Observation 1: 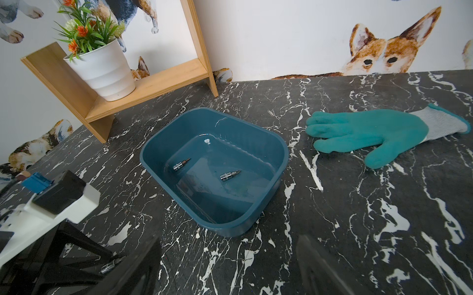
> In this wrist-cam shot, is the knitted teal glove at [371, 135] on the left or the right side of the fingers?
right
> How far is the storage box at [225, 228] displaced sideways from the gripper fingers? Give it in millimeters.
6 to the left
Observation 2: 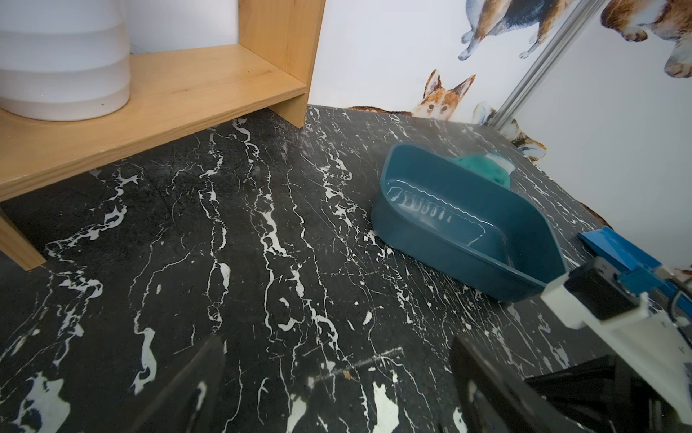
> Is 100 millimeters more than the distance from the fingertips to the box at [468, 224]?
no
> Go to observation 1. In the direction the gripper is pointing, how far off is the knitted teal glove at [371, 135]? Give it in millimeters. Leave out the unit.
194
